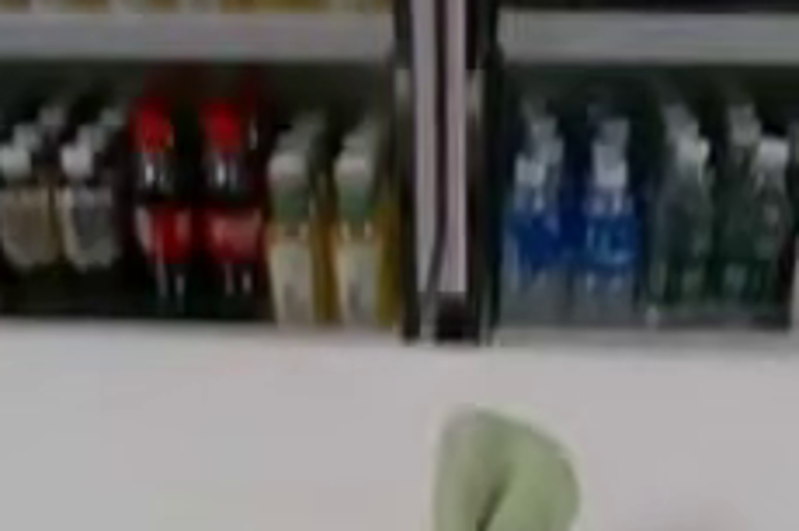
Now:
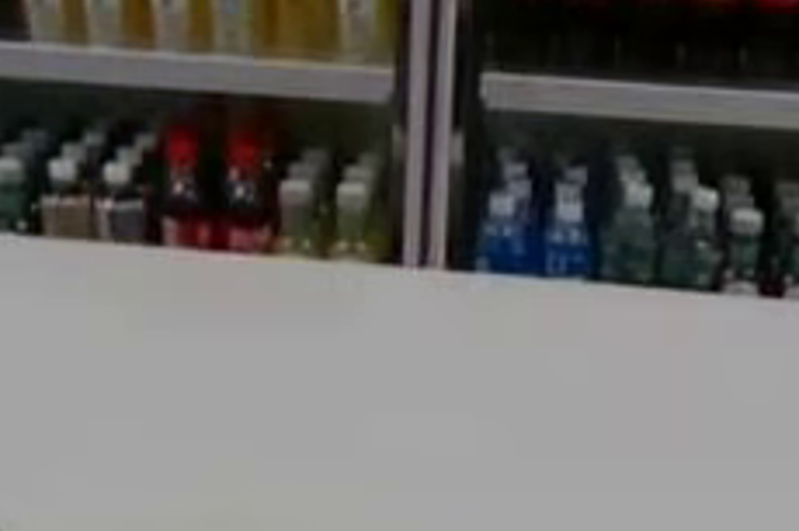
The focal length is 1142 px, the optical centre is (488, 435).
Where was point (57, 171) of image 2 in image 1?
[7, 162]
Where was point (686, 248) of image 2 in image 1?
[751, 212]
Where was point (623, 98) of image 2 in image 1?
[670, 38]
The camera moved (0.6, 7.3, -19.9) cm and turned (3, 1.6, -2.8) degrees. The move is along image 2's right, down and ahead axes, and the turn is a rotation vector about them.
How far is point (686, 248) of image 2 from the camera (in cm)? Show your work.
Match in image 1: (751, 212)
Lens distortion: small
Without the rotation = (751, 212) rotated by (-3, -1.6, 2.8) degrees = (725, 287)
Disparity in x = 725 - 686 = 39 px
Pixels from centre = 725 - 488 = 237 px
Depth = (focal length × move right - pixels from centre × move ahead) / disparity = (1142 × 0.6 - 237 × (-19.9)) / 39 = (685.2 - (-4716.3)) / 39 = 5401.5 / 39 = 138.5 cm
